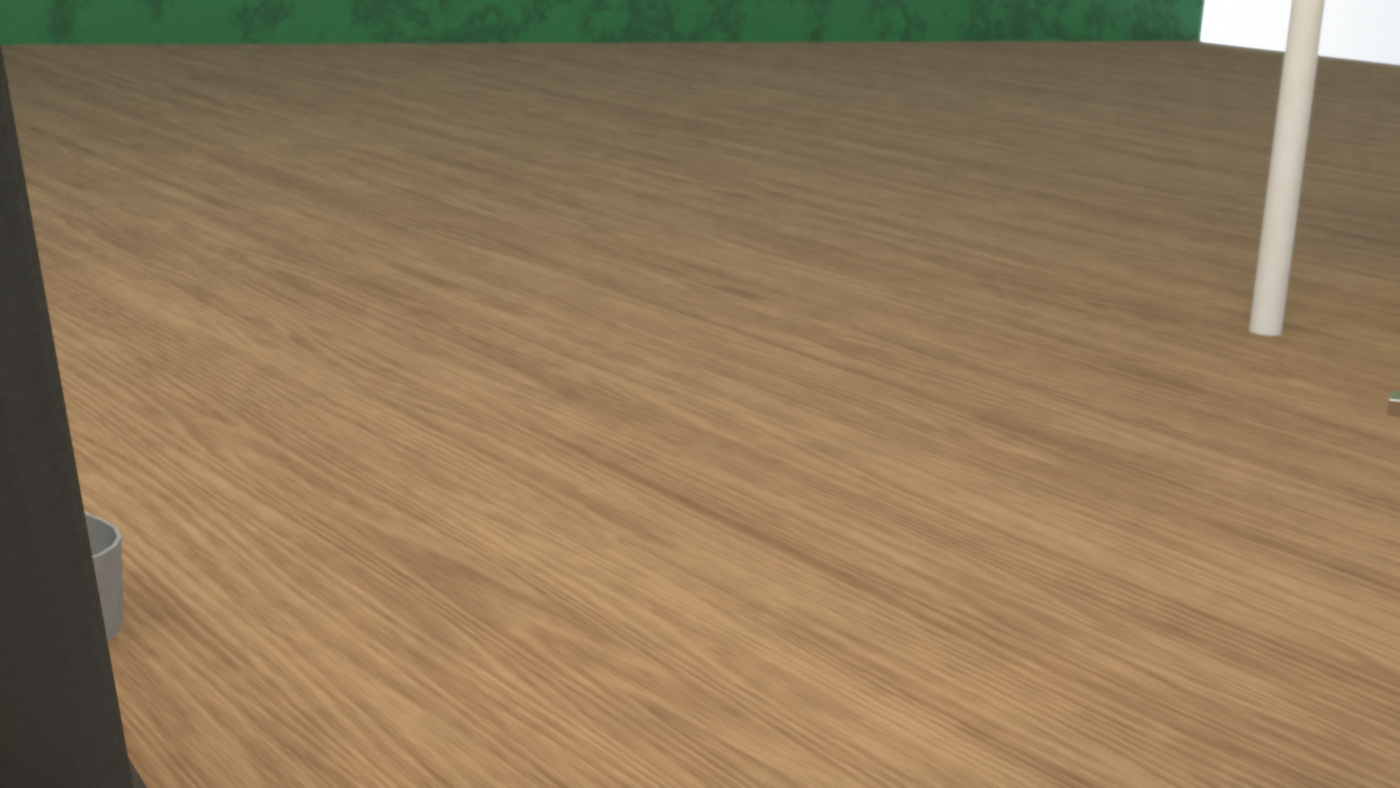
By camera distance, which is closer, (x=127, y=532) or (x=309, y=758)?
(x=309, y=758)

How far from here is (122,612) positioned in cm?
93.4

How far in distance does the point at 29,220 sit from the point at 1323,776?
0.65 metres

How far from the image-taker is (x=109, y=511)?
3.593 feet

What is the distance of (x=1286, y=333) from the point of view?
1735 mm

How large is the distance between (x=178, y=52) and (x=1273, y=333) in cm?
252.3

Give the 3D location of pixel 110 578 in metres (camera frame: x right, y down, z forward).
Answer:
(-0.276, 0.086, 0.912)

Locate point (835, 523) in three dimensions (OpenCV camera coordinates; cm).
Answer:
(8.0, 7.6, 114.4)

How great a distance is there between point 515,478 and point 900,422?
31.1cm

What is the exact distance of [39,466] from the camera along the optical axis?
36.9cm

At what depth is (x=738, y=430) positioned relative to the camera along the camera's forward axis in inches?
52.30

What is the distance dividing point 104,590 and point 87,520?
60 millimetres

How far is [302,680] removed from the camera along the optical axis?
0.88 metres

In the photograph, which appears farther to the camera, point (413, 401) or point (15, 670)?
point (413, 401)

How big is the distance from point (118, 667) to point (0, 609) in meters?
0.55

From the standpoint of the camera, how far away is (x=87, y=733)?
386mm

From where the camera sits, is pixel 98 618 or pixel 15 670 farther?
pixel 98 618

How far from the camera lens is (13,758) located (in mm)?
372

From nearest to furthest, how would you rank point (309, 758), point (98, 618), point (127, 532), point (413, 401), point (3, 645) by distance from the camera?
point (3, 645), point (98, 618), point (309, 758), point (127, 532), point (413, 401)

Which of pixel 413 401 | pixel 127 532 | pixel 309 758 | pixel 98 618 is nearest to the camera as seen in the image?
pixel 98 618

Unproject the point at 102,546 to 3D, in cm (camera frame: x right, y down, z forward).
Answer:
(-29.2, 7.4, 95.0)

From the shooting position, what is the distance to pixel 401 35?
4.11 m

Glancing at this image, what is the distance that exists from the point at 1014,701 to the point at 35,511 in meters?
0.61
